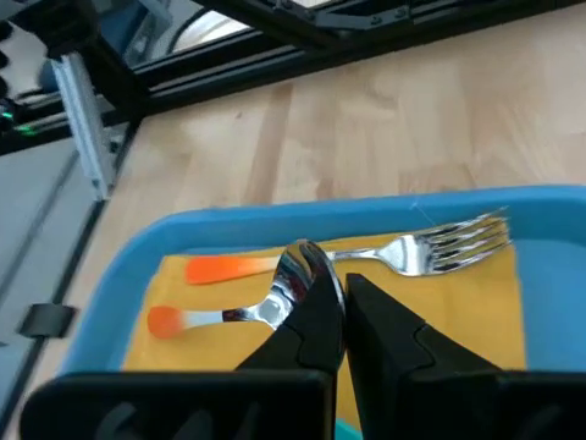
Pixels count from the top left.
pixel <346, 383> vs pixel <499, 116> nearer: pixel <346, 383>
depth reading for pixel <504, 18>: 11.6 inches
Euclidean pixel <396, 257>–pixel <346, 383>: 2.8 inches
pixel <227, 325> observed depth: 9.7 inches
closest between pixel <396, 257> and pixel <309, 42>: pixel <396, 257>
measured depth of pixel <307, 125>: 12.8 inches
